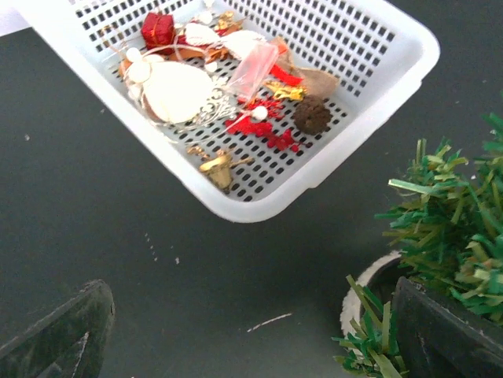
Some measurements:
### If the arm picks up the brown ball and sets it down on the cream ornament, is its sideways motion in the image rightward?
no

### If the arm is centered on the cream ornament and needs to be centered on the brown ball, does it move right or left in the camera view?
right

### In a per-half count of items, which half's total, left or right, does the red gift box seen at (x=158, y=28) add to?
left

